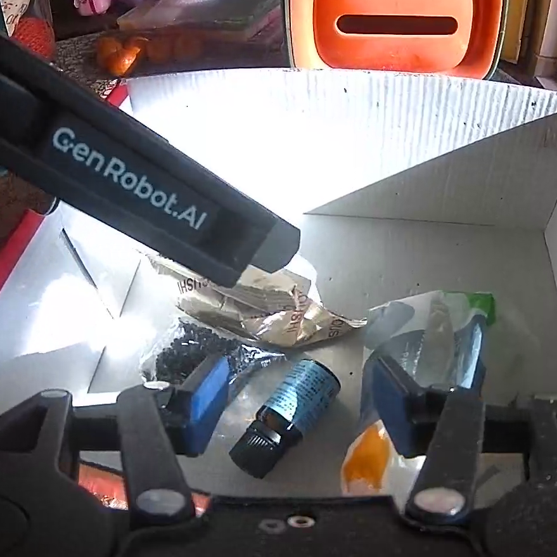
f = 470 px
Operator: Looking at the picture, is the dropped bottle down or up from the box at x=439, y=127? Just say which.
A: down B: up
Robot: A
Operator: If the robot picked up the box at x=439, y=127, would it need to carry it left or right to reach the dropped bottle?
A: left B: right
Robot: A
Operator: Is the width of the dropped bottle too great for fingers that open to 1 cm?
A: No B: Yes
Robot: B
